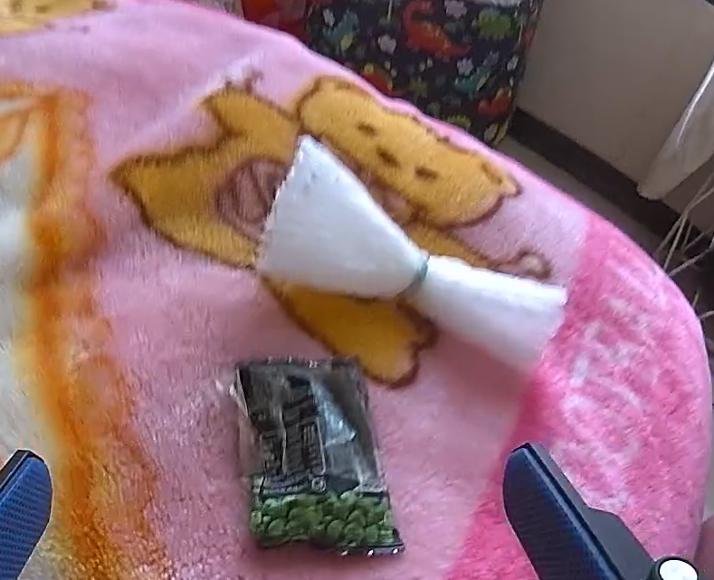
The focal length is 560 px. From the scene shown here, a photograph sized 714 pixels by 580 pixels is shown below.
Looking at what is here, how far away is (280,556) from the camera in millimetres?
157

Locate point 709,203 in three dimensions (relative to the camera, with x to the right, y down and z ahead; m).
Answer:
(0.854, -0.209, 1.135)

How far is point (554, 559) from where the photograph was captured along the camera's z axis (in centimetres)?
8.8

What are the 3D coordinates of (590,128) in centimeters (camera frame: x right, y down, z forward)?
(64.4, -43.2, 138.0)

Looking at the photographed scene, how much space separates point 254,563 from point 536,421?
13.7cm

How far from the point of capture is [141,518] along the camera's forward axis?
0.488 ft

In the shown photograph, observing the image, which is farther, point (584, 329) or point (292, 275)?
point (584, 329)

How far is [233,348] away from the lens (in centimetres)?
20.6

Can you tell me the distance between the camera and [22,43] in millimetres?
332

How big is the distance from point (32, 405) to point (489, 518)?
166 millimetres

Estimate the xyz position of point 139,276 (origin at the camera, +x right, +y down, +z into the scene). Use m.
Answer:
(-0.088, -0.006, 0.216)

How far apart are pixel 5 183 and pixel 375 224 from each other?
0.180 m

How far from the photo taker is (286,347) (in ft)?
0.711

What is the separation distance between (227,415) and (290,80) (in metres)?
0.236

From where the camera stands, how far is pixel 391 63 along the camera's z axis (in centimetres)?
109.5

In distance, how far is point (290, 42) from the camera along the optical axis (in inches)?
15.52

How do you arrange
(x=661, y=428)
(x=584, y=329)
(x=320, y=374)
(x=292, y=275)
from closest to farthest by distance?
(x=320, y=374) → (x=292, y=275) → (x=661, y=428) → (x=584, y=329)

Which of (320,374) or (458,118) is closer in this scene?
(320,374)

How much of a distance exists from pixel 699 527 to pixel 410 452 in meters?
0.177

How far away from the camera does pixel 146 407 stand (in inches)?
6.84

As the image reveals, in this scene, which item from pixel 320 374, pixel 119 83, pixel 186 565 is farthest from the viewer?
pixel 119 83

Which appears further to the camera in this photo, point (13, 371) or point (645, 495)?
point (645, 495)
